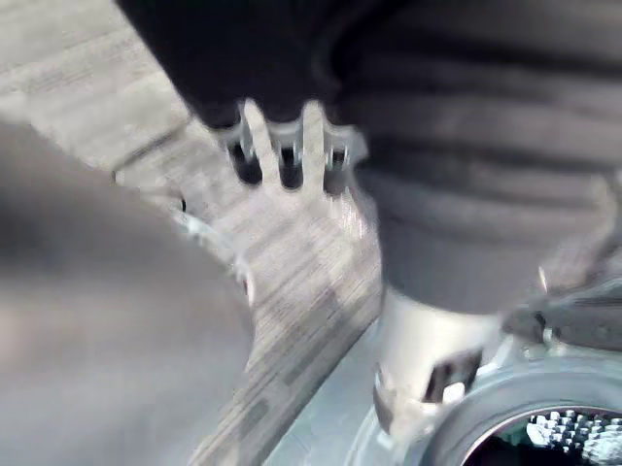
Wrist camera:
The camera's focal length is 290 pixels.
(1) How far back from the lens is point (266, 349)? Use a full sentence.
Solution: The range from the camera to point (266, 349) is 58.4 cm.
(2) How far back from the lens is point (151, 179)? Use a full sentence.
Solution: The range from the camera to point (151, 179) is 54.8 cm.
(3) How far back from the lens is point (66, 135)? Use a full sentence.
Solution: The range from the camera to point (66, 135) is 50.7 cm.
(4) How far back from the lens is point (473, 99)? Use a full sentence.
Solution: The range from the camera to point (473, 99) is 7.6 cm.
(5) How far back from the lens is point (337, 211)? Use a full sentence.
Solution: The range from the camera to point (337, 211) is 69.3 cm.
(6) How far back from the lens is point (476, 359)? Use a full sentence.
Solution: The range from the camera to point (476, 359) is 14.8 cm.
